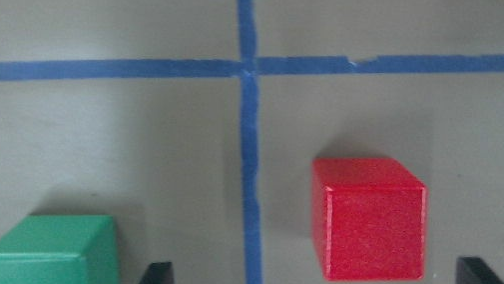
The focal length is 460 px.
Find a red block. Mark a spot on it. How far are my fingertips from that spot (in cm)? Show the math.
Where the fingertips would meet: pixel (311, 270), depth ≈ 16.0 cm
Red block: pixel (368, 202), depth ≈ 21.8 cm
Forward = object depth − fingertip depth = 21.8 − 16.0 = 5.8 cm
Right of the fingertips ≈ 3.2 cm
Down from the fingertips ≈ -1.1 cm
Distance = √(forward² + right² + down²) = √(5.8² + 3.2² + (-1.1)²) = 6.7 cm
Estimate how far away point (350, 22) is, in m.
0.250
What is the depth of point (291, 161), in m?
0.262
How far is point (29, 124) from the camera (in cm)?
25.1
